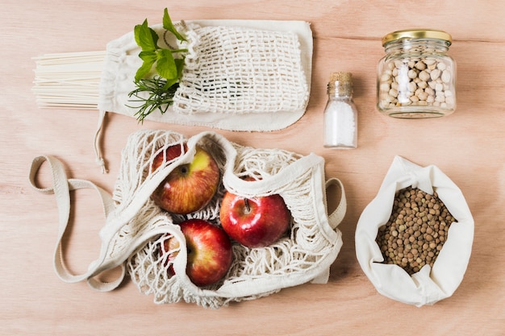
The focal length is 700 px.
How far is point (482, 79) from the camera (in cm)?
79.3
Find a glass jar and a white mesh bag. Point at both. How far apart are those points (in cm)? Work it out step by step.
Glass jar: at (416, 75), depth ≈ 74.1 cm
White mesh bag: at (159, 225), depth ≈ 75.6 cm
Gap across the image ≈ 31.6 cm
Depth gap = 75.6 − 74.1 = 1.5 cm
Distance = √(gap across the image² + depth gap²) = √(31.6² + 1.5²) = 31.6 cm
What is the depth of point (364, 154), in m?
0.791
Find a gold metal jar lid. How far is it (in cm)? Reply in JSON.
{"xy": [417, 35], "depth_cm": 73.7}
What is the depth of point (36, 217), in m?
0.799
